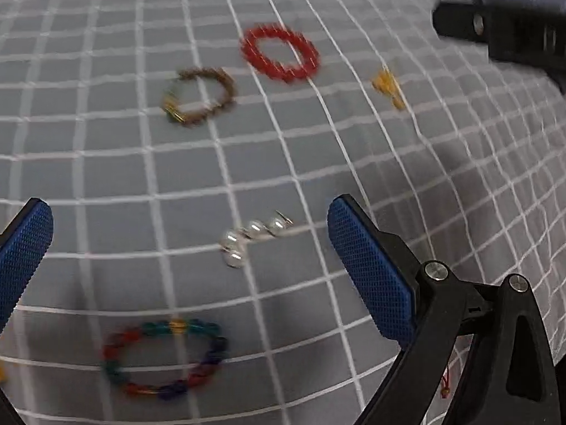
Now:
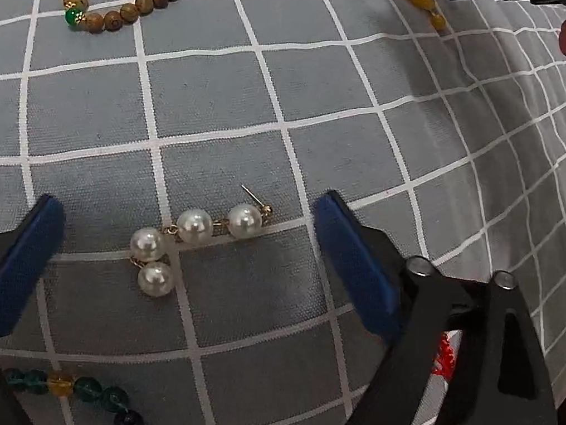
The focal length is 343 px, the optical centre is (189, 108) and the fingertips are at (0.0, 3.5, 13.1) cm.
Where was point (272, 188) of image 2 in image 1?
[291, 209]
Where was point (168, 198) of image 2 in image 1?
[239, 216]
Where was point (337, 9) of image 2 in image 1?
[329, 107]
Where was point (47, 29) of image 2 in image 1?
[155, 121]
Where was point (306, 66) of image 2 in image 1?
[308, 143]
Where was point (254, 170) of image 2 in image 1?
[281, 201]
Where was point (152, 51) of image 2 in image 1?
[221, 136]
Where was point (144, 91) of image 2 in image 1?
[220, 160]
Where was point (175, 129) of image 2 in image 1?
[239, 179]
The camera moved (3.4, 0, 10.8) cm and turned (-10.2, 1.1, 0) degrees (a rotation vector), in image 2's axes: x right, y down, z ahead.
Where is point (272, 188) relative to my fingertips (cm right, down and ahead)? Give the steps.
Same point in image 1: (291, 209)
Lens distortion: too large to triangulate
Depth by eye ~ 11.8 cm
Right of the camera ~ 3.0 cm
Down from the camera ~ 2.8 cm
Offset = (right, down, depth) - fingertips = (3.0, 2.8, 11.8) - (0.0, 3.5, 13.1) = (3.0, -0.7, -1.3) cm
Between the fingers? maybe
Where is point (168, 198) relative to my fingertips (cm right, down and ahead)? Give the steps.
Same point in image 1: (239, 216)
Lens distortion: small
Corrected for the turn = (239, 216) rotated by (10.2, -1.1, 0) degrees = (230, 152)
Disparity in x = 230 - 168 = 62 px
Pixels from centre = 230 - 189 = 41 px
Depth = (focal length * move right - pixels from centre * move ahead) / disparity = (343 * 3.4 - 41 * 10.8) / 62 = (1166.2 - 442.8) / 62 = 723.4 / 62 = 11.7 cm
Right of the camera = (x - centre x) * depth / focal length = (168 - 189) * 11.7 / 343 = -0.7 cm
Down from the camera = (y - centre y) * depth / focal length = (198 - 108) * 11.7 / 343 = 3.1 cm
Offset = (right, down, depth) - fingertips = (-0.7, 3.1, 11.7) - (0.0, 3.5, 13.1) = (-0.7, -0.4, -1.4) cm
Between the fingers? yes
